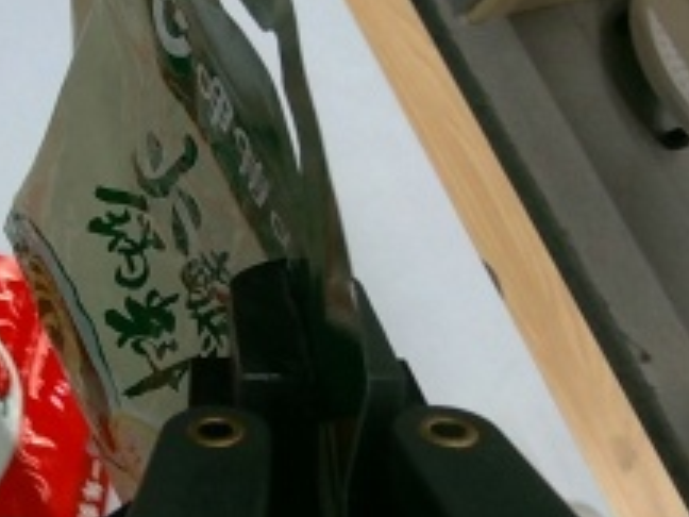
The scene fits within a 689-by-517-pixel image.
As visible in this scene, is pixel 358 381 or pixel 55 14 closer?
pixel 358 381

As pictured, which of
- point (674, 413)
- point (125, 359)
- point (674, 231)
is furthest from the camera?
point (674, 231)

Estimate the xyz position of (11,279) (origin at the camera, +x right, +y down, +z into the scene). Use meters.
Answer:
(-0.151, 0.009, 0.295)

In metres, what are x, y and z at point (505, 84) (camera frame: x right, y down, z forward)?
(0.341, -0.379, 1.600)

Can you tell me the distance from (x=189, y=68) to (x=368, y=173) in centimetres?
33.3

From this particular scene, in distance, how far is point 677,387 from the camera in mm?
1548

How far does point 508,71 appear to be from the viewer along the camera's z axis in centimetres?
162.3

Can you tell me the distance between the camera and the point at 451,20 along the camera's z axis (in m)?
1.580

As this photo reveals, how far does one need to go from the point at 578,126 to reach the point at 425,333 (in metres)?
1.395

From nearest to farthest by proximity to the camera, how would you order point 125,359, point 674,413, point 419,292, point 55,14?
1. point 125,359
2. point 55,14
3. point 419,292
4. point 674,413

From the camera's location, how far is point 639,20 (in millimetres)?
1799

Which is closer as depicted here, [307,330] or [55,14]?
[307,330]

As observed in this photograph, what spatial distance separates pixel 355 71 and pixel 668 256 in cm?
141.6

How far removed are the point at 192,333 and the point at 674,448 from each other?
1540 millimetres

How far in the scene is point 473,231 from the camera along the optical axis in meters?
0.503

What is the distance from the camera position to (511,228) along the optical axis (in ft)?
1.724

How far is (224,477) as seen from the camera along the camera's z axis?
0.204ft

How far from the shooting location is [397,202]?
0.445 metres

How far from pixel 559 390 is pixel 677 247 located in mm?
1368

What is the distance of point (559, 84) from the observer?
5.595 feet

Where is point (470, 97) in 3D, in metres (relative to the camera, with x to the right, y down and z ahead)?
(0.254, -0.336, 1.522)

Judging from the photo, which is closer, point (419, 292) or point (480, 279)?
point (419, 292)

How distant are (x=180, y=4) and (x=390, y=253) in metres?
0.327
